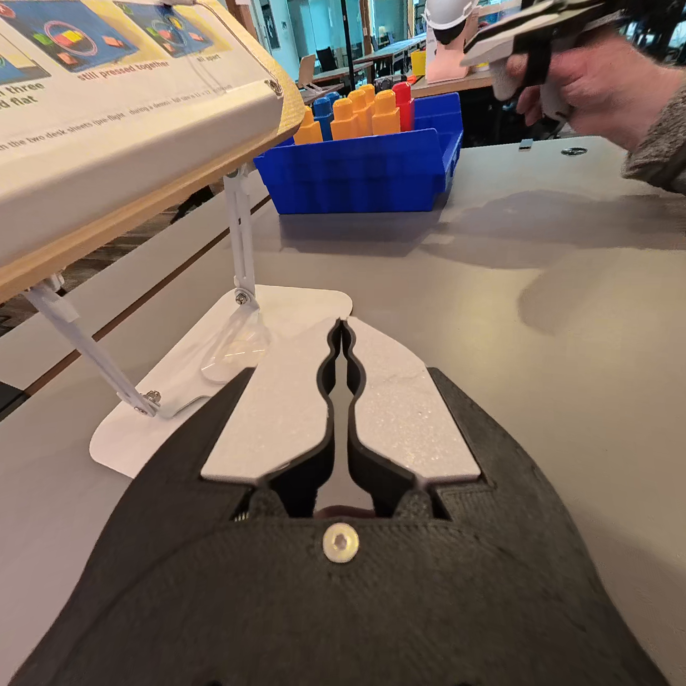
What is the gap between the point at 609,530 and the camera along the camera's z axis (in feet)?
0.468

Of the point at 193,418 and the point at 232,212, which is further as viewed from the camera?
the point at 232,212

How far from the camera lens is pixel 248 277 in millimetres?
288

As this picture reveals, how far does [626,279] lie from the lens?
0.258 metres

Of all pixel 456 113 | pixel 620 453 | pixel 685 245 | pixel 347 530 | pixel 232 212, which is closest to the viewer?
pixel 347 530

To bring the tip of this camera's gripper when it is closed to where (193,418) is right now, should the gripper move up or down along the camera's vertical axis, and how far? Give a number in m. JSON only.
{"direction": "down", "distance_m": 0.030}

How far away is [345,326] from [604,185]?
1.562ft

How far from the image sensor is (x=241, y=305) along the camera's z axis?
12.48 inches

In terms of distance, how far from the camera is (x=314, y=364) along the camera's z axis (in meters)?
0.096

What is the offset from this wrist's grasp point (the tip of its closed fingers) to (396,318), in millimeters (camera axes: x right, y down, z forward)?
(52, -14, 133)

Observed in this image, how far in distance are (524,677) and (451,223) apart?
41.8 cm

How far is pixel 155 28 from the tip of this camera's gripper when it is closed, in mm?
213

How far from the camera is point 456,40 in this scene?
4.258ft

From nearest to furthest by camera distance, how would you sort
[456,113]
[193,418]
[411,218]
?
[193,418], [411,218], [456,113]

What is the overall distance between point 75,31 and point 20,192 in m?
0.125

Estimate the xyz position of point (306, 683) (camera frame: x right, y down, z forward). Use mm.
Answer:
(-5, 43, 36)

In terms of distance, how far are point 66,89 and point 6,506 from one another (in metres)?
0.276

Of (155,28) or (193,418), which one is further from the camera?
(155,28)

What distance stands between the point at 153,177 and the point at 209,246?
0.378m

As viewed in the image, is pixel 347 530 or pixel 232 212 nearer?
pixel 347 530

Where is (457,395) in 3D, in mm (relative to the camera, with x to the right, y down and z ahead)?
(34, 15, 84)

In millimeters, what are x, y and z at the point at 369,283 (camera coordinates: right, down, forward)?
(30, -66, 322)

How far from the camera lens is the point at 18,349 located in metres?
0.357

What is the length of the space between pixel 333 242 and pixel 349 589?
1.328 ft

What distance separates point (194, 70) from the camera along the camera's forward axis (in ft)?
0.584

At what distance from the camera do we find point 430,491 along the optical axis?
0.061 metres

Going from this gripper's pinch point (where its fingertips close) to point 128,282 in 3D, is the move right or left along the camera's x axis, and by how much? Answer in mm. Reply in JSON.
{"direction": "left", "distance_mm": 324}
